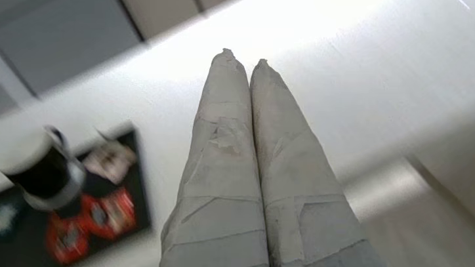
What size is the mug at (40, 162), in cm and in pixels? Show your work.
True size: about 11.9 cm
Opposite edges: (20, 140), (72, 199)
Apparent size = sqrt((72 - 20)^2 + (199 - 140)^2) = 79 px
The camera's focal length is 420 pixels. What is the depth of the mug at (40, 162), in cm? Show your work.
Distance = focal length * true size / apparent size = 420 * 11.9 / 79 = 63.3 cm
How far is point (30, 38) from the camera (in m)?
1.865
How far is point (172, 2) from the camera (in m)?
2.010
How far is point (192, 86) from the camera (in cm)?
76.0
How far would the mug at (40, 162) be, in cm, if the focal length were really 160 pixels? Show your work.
Distance = focal length * true size / apparent size = 160 * 11.9 / 79 = 24.1 cm
